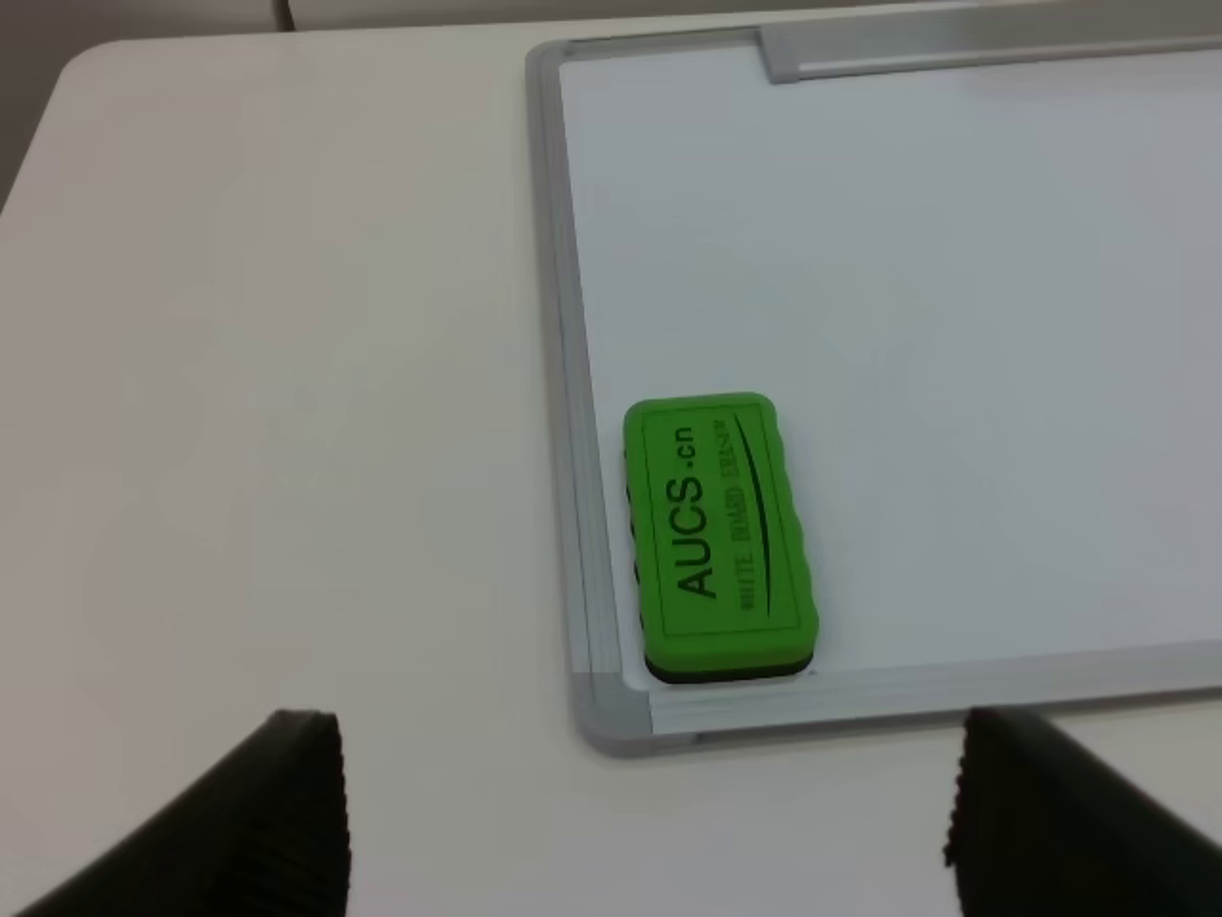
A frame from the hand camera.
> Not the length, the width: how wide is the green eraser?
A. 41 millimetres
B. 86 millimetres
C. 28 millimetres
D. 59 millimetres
D
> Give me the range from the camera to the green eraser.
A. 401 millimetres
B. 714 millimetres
A
